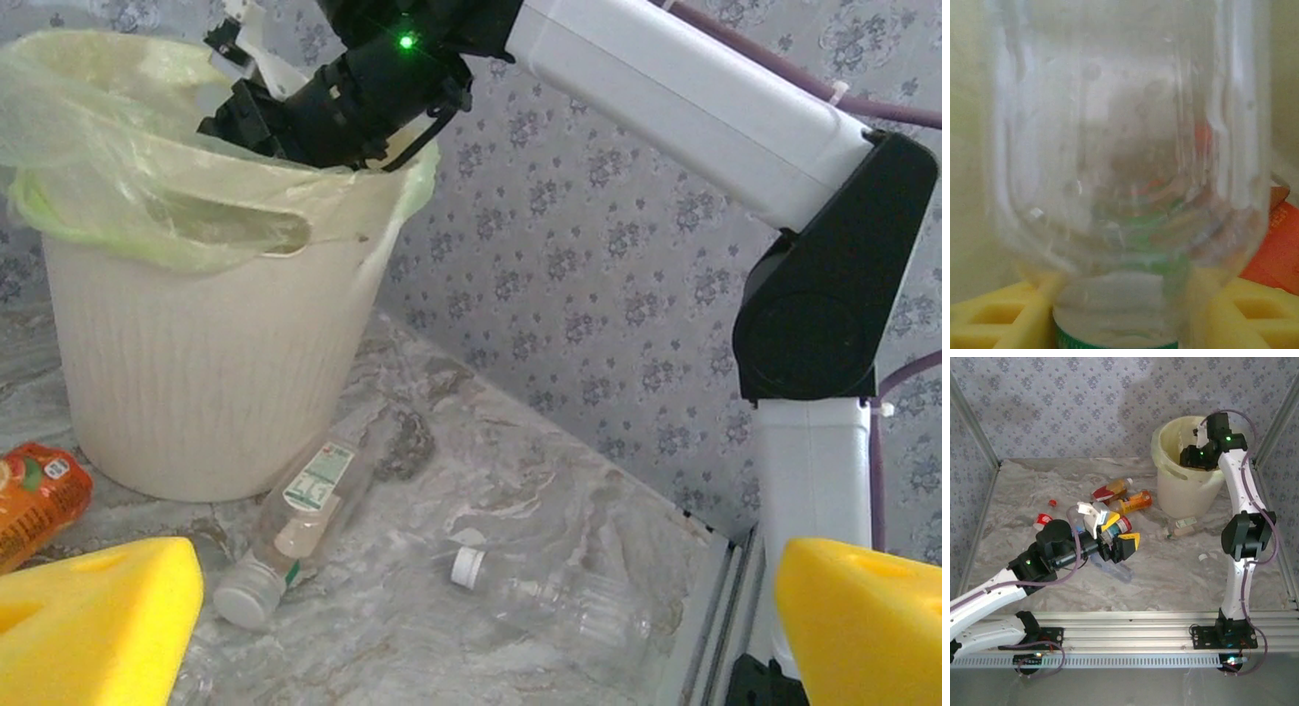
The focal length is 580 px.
[INFO] spatial distance the bin near (x=192, y=368) to the green-labelled bottle near (x=300, y=508): 129 mm.
[INFO] spatial distance the spot at pixel (x=533, y=292) to the spot at pixel (x=119, y=593): 719 mm.
[INFO] spatial distance the spot at pixel (x=558, y=195) to the spot at pixel (x=545, y=480): 347 mm.
[INFO] spatial distance the spot at pixel (x=532, y=273) to the spot at pixel (x=249, y=26): 463 mm.
[INFO] less depth (the spot at pixel (x=545, y=480) vs the bin near (x=192, y=368)): The bin near (x=192, y=368).
[INFO] range to the spot at pixel (x=555, y=388): 801 mm.
